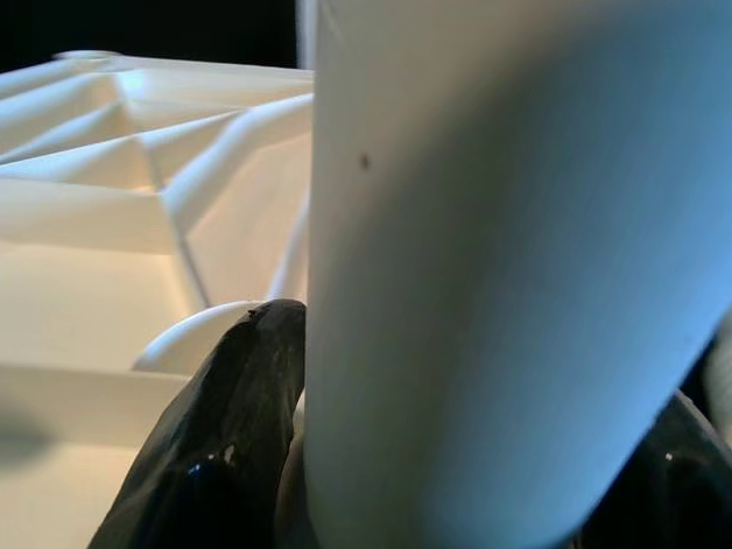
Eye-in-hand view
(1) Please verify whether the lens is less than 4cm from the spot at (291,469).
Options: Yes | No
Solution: No
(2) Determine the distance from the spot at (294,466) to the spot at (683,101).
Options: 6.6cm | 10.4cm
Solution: 6.6cm
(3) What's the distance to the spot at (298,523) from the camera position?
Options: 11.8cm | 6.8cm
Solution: 6.8cm
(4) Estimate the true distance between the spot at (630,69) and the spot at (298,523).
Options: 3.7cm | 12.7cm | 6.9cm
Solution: 6.9cm
